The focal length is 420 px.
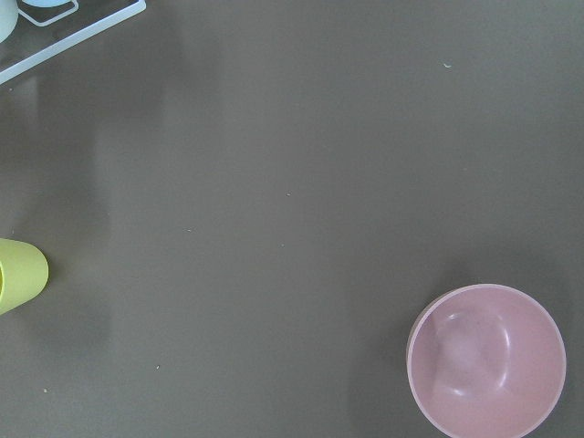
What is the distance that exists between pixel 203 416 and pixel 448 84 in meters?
0.395

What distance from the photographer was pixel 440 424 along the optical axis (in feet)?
1.209

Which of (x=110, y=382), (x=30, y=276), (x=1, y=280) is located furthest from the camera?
(x=110, y=382)

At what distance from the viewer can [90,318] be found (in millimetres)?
399

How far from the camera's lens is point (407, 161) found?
0.409 meters

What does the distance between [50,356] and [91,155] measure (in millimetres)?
193

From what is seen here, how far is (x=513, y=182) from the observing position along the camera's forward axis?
41.1cm

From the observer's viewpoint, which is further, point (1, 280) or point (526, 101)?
point (526, 101)

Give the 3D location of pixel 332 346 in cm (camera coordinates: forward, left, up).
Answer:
(40.4, -3.8, -11.9)

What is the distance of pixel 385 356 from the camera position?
1.331 ft

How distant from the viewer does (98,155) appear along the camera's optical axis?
403mm

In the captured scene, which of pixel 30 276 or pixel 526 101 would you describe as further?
pixel 526 101

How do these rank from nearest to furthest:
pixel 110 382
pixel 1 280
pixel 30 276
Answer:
pixel 1 280 < pixel 30 276 < pixel 110 382

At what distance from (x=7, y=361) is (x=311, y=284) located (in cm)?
29.5

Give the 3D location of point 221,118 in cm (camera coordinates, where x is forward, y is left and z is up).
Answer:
(40.7, 6.8, 9.9)

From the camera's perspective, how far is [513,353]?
15.75 inches

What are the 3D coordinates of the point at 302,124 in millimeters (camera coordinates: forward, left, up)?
(408, -10, 93)

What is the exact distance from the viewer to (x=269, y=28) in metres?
0.409

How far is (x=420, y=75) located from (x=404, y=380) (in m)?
0.295

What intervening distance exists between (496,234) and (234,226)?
0.253 metres

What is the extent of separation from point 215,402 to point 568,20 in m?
0.505

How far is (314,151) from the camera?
408 millimetres
